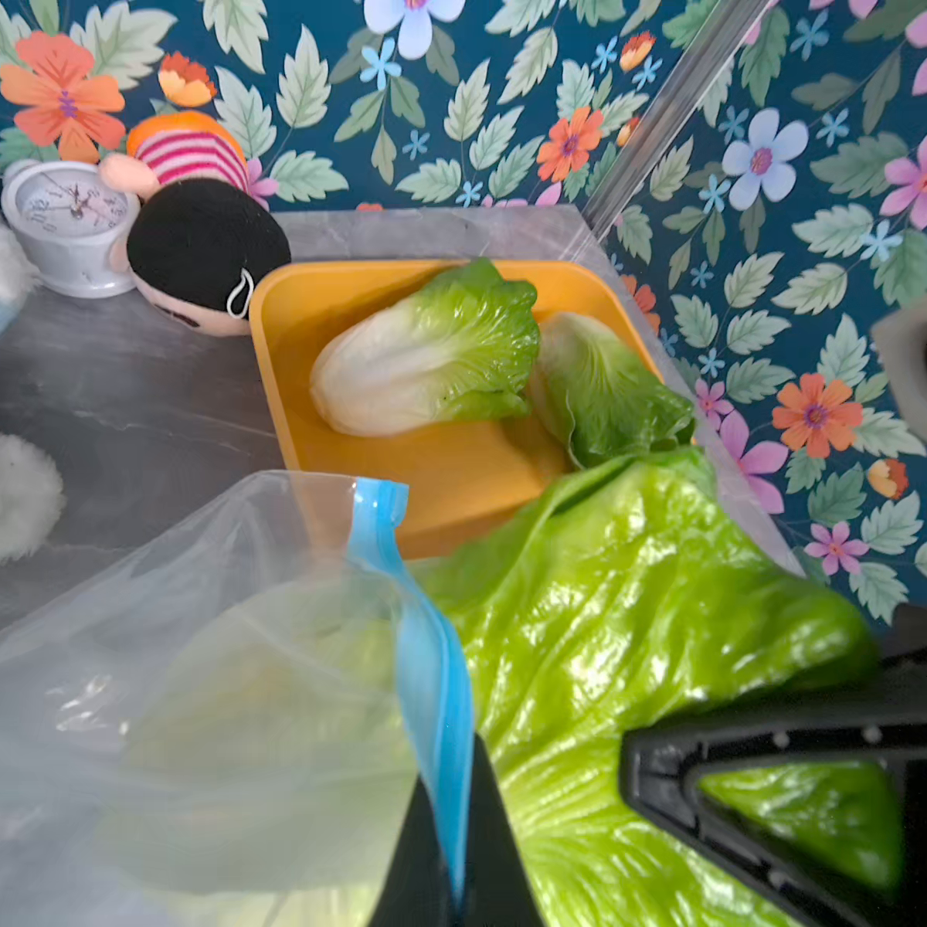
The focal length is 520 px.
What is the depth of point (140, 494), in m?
0.342
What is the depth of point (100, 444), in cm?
34.5
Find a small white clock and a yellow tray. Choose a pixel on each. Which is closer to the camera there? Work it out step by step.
Small white clock: at (69, 214), depth ≈ 35.2 cm
Yellow tray: at (476, 468), depth ≈ 45.0 cm
Compare the depths: 35.2 < 45.0
Closer to the camera: small white clock
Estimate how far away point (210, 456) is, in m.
0.369
